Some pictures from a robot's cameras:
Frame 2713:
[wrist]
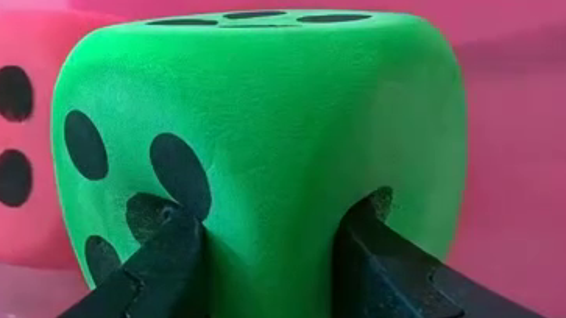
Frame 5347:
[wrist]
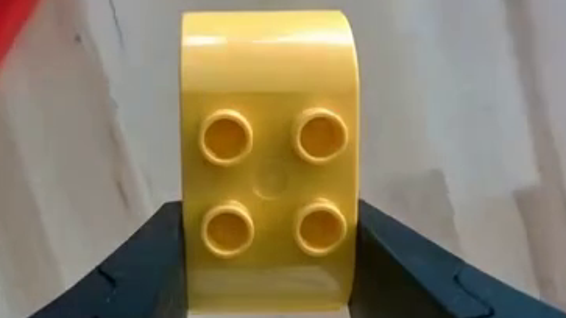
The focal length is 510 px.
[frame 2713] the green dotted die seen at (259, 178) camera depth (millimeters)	86
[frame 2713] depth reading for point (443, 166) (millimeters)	122
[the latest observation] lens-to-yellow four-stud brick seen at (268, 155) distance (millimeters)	90
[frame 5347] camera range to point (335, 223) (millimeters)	93
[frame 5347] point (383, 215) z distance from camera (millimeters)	98
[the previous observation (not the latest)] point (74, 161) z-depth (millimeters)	115
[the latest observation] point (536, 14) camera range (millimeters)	237
